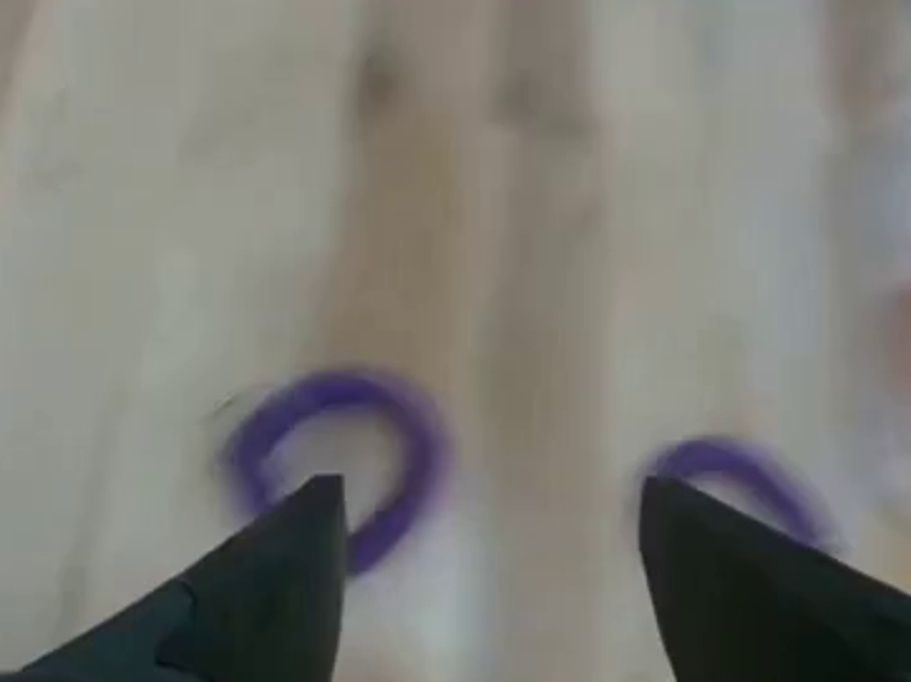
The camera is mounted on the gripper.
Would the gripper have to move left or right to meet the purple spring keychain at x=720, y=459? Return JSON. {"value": "right"}
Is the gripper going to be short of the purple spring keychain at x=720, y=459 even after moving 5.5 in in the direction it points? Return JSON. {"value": false}
